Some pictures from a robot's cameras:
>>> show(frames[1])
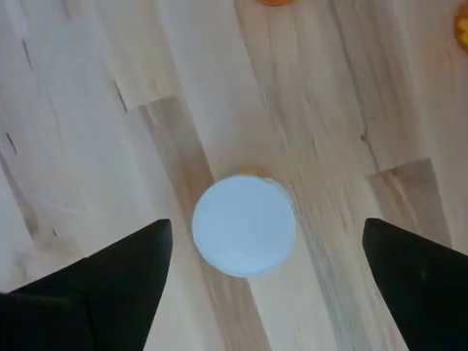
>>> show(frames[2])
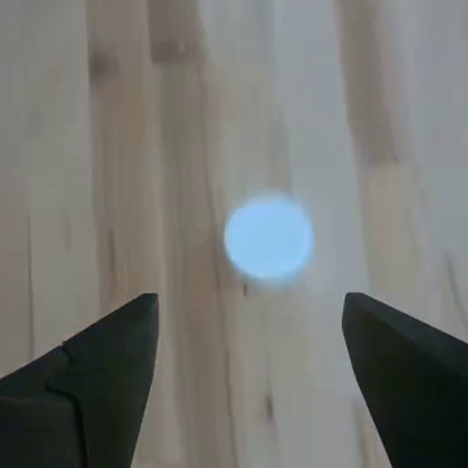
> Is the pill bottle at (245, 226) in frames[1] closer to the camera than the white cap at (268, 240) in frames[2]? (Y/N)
Y.
